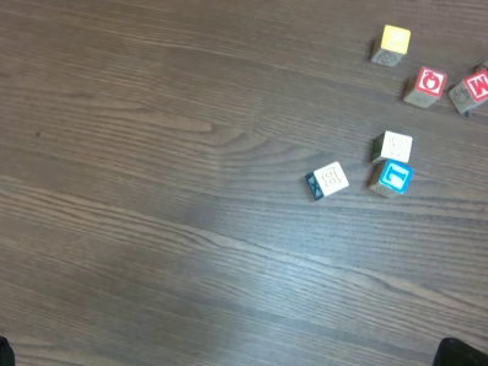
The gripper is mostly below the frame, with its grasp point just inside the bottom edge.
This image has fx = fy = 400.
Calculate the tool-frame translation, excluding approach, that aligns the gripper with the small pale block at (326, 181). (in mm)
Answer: You'd move 117mm to the right and 79mm down.
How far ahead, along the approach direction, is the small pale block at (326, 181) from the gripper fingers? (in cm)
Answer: I'd say 33.1cm.
